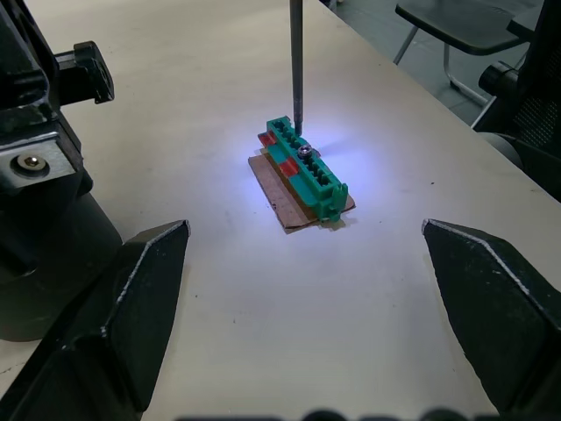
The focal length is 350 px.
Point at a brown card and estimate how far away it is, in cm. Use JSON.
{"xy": [293, 214], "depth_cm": 12.1}
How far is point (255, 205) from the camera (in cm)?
12.5
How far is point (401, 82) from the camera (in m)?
0.166
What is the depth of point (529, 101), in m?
0.436
